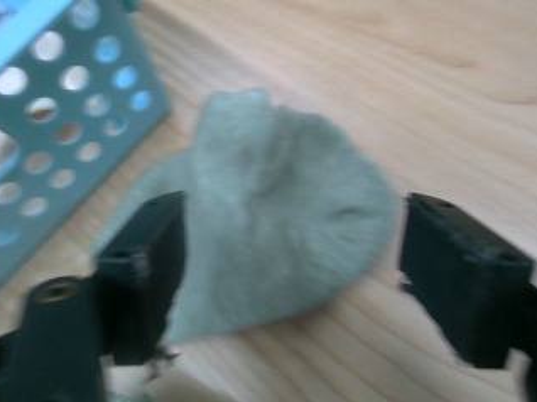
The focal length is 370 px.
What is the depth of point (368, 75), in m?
0.175
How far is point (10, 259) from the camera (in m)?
0.150
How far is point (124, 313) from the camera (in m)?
0.070
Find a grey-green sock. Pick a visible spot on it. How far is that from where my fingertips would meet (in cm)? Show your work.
Where the fingertips would meet: pixel (286, 223), depth ≈ 11.2 cm
Grey-green sock: pixel (281, 210), depth ≈ 15.3 cm
Forward = object depth − fingertip depth = 15.3 − 11.2 = 4.1 cm
Right of the fingertips ≈ 0.1 cm
Down from the fingertips ≈ -0.3 cm
Total distance = √(forward² + right² + down²) = √(4.1² + 0.1² + (-0.3)²) = 4.1 cm
